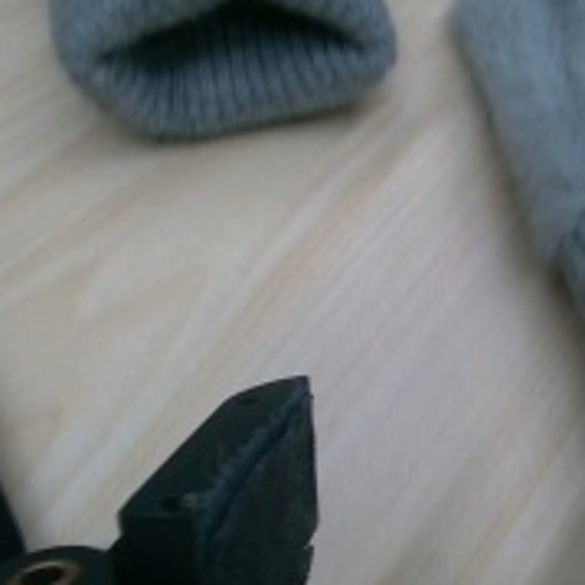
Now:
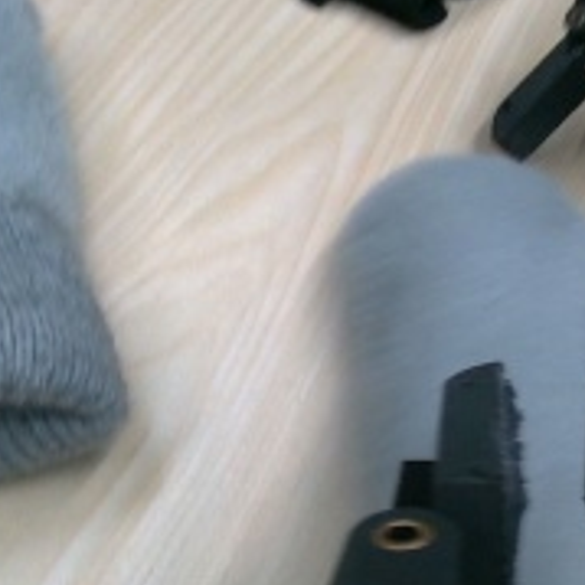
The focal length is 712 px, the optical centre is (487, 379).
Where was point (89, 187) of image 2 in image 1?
out of view
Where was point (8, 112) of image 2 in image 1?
out of view
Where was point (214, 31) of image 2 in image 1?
out of view
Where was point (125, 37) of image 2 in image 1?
out of view
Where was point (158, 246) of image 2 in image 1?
out of view
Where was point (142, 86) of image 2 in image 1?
out of view
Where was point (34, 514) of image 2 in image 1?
[298, 156]
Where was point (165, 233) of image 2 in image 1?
out of view
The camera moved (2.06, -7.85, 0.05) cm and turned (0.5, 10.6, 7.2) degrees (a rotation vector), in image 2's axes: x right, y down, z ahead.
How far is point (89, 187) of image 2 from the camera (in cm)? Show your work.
Match in image 1: out of view, so can't triangulate
Depth ~ 22.0 cm
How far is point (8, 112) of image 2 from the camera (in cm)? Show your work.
Match in image 1: out of view, so can't triangulate
Depth ~ 19.1 cm
